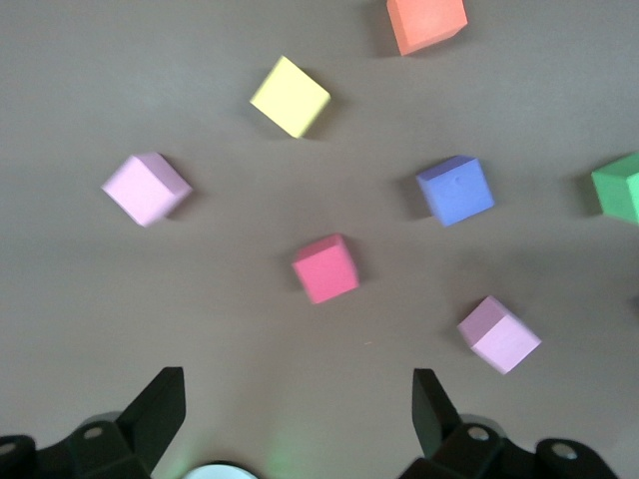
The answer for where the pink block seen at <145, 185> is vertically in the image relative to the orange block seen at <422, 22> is down.
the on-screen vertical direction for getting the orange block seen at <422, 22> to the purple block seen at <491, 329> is down
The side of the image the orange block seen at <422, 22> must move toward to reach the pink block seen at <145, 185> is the left.
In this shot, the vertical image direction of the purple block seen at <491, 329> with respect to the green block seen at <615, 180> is down.
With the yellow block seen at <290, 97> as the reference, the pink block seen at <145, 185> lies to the left in the picture.
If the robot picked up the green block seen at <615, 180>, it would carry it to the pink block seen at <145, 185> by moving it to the left in the frame.
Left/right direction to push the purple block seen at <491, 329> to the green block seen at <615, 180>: right.
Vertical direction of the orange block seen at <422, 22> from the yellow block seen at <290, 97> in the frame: up
